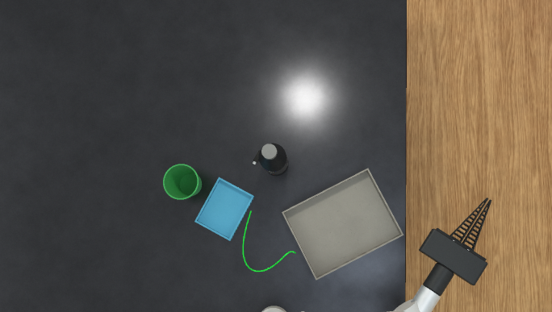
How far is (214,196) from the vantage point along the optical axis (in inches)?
47.68

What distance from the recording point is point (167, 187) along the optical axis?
3.748 feet

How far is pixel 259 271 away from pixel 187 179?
281 millimetres

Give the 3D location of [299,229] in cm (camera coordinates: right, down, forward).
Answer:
(5.7, 17.5, 118.9)

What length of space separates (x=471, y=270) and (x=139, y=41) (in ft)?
3.111

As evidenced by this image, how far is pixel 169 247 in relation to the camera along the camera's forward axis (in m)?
1.205

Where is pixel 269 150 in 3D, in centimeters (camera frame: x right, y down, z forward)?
(-1.4, -1.1, 98.6)

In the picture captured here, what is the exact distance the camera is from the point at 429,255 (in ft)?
3.391

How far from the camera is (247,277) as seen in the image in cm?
118.5

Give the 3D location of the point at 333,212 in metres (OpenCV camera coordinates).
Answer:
(0.137, 0.135, 1.188)

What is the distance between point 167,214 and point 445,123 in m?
1.117

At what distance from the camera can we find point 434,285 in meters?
1.012

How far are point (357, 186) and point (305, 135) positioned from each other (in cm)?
17.6

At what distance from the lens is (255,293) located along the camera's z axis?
118.0 centimetres

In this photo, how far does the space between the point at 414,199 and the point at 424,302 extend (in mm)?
841

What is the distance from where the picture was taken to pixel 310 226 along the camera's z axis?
118.8 cm

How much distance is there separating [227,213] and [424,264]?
90.2 centimetres

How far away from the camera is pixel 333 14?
1.251m
